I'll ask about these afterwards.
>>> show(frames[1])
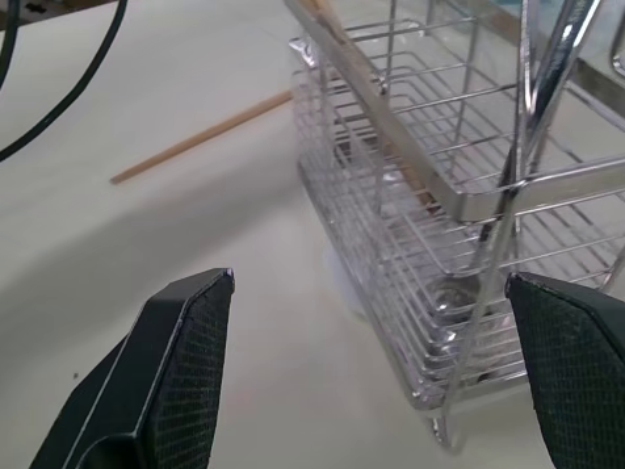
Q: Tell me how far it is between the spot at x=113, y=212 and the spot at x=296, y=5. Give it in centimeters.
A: 19.0
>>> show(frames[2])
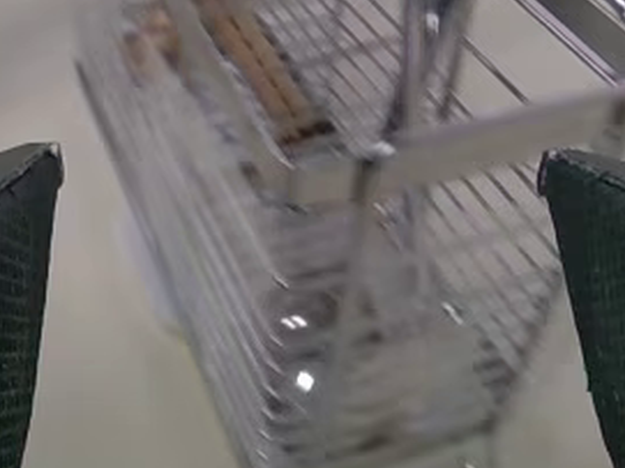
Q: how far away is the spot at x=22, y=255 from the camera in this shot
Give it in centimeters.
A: 8.3
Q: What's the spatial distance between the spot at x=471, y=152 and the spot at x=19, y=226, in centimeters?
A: 10.5
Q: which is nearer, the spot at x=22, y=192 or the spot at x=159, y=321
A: spot at x=22, y=192
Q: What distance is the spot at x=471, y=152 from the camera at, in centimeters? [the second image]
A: 17.1
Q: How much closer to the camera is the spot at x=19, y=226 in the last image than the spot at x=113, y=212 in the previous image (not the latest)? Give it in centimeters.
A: 28.0
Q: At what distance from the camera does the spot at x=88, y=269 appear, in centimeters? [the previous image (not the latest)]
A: 32.3
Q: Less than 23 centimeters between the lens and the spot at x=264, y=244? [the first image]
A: No
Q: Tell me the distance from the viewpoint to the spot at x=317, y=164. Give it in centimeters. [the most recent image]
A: 16.0
